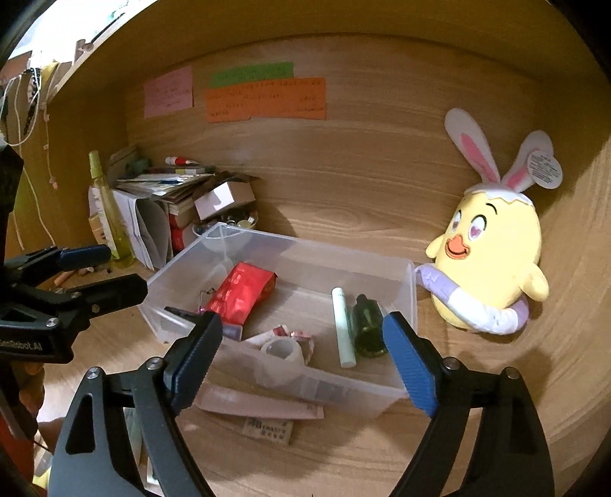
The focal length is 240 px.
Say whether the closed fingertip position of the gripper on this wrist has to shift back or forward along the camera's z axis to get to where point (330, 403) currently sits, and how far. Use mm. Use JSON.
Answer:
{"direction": "forward", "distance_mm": 44}

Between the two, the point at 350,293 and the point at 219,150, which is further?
the point at 219,150

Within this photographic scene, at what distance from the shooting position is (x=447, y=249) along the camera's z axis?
9.64 inches

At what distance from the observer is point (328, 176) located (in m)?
0.346

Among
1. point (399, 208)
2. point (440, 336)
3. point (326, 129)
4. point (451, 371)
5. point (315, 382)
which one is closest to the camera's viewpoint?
point (451, 371)

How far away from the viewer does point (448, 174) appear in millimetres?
280

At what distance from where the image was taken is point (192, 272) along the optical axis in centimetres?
27.5

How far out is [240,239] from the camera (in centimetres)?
31.4

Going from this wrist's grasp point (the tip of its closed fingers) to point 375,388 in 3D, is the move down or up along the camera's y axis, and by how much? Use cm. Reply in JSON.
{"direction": "down", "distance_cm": 5.3}

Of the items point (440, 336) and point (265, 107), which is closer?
point (440, 336)

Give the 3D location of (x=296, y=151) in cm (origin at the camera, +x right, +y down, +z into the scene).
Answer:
(-0.7, -15.6, 33.8)

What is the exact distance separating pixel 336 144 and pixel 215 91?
0.228m

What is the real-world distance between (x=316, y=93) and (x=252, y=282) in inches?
10.88

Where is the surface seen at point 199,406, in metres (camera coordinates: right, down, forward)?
(-0.094, 0.141, 0.169)

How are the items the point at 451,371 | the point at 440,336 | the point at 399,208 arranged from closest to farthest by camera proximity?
1. the point at 451,371
2. the point at 440,336
3. the point at 399,208

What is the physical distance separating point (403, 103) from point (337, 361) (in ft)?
1.095

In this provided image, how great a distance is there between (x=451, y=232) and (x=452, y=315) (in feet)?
0.329

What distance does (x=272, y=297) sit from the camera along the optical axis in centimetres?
30.9

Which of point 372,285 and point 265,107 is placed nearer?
point 372,285

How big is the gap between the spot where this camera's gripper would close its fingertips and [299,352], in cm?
9.3

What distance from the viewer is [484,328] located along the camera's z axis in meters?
0.170

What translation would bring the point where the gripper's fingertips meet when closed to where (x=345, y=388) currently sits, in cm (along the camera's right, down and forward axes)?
(2.9, 5.7, 1.3)

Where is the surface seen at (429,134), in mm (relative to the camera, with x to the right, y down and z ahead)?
(177, -164, 262)

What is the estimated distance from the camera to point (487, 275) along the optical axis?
18.5 cm

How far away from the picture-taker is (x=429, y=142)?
268 millimetres

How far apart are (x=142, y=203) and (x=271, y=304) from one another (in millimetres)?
241

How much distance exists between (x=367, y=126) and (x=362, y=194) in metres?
0.104
